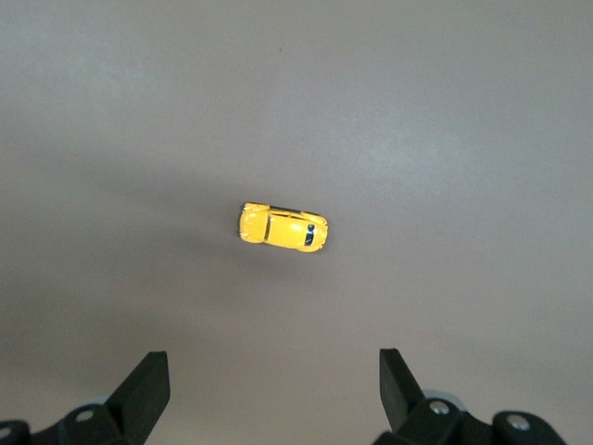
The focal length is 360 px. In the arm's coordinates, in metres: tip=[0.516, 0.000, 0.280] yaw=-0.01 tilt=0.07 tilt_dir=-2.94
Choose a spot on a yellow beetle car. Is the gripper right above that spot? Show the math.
Yellow beetle car: at (276, 226)
Where the gripper would land: (302, 246)
Offset right in the picture: about -0.029 m
Offset up in the picture: about 0.025 m
Picture right, in the arm's axes = (cos(yaw), sin(yaw)) = (cos(-0.01), sin(-0.01)) = (1.000, -0.010)
Picture up, in the arm's axes = (-sin(yaw), cos(yaw)) = (0.010, 1.000)
Move = offset right * picture right + offset up * picture up = -0.029 * (1.000, -0.010) + 0.025 * (0.010, 1.000) = (-0.029, 0.025) m
Target = tip + move = (0.516, 0.000) + (-0.029, 0.025) = (0.487, 0.025) m
Distance to move = sqrt((-0.029)^2 + 0.025^2) = 0.038 m
Lined up (within 0.02 m)? 0.038 >= 0.02, so no
